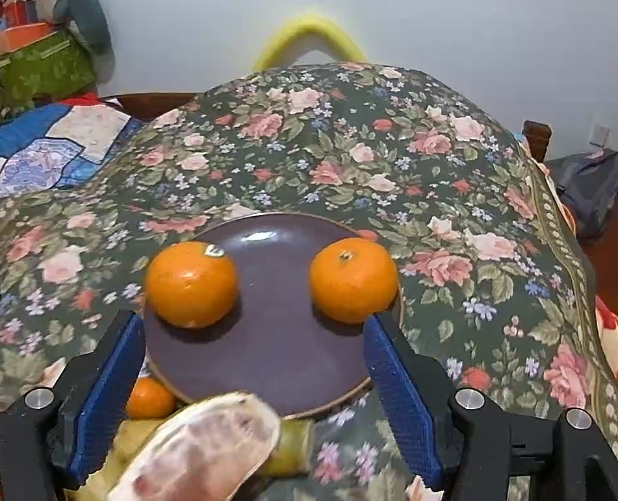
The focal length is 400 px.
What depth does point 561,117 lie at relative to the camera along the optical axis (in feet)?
4.362

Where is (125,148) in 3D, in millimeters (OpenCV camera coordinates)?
(-317, -177, 631)

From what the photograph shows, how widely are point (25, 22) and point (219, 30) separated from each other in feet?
2.651

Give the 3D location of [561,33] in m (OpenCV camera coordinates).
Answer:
(0.965, -0.752, 1.101)

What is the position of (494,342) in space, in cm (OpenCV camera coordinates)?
(14.5, 7.2, 28.4)

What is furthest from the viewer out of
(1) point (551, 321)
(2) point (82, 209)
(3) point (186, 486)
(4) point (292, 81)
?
(4) point (292, 81)

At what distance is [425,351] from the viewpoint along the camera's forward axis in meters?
0.275

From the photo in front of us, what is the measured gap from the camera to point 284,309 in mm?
304

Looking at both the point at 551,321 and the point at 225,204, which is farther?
the point at 225,204

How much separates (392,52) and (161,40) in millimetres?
911

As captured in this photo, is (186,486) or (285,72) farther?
(285,72)

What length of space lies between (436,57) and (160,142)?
1120mm

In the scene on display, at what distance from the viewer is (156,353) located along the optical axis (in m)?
0.263

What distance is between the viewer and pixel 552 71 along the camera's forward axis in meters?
1.213

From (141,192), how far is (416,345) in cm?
39.1

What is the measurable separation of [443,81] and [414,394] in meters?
1.503

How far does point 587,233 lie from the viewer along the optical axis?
1.137 m

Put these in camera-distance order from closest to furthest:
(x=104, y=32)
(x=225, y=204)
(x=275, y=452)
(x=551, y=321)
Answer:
(x=275, y=452)
(x=551, y=321)
(x=225, y=204)
(x=104, y=32)

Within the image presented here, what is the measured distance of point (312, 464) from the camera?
213mm

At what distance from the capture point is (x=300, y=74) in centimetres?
62.7

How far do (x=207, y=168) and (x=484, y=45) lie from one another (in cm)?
121.6

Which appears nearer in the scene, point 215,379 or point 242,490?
point 242,490

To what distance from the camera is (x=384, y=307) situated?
0.273 metres
